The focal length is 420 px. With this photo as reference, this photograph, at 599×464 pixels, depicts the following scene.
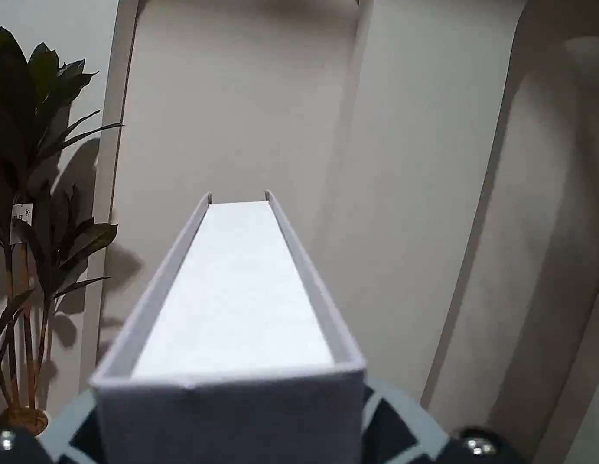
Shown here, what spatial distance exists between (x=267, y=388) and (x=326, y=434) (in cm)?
1.3

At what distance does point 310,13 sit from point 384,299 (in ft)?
3.440

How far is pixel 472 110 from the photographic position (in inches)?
55.68

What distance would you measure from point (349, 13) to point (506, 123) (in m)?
0.728

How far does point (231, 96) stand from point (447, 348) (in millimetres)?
1343

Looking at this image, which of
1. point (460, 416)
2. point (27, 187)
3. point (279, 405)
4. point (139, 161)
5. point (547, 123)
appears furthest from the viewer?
point (460, 416)

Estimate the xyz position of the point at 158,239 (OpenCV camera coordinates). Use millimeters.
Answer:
(-540, 28, 1579)

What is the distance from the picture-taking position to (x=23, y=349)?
136.8cm

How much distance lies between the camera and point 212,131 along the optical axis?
152.3cm

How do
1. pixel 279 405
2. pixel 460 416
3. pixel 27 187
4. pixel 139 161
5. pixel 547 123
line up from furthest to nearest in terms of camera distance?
pixel 460 416 → pixel 547 123 → pixel 139 161 → pixel 27 187 → pixel 279 405

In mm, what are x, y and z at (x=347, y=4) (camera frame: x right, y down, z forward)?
(180, -817, 1488)

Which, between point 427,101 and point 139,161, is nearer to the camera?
point 427,101

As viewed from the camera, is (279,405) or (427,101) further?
(427,101)

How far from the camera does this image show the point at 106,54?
125.1cm

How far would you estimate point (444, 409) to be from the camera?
6.026ft

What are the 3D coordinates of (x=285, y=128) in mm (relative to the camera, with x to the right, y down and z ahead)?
(-47, -382, 1546)

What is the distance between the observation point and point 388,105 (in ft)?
4.538

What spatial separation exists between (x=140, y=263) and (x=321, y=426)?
1648 millimetres

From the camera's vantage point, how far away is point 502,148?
1.649 m

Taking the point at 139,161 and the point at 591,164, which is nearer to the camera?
the point at 139,161

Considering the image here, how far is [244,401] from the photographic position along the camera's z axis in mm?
64

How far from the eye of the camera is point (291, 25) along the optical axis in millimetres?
1482

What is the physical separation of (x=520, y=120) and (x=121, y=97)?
1.508 meters
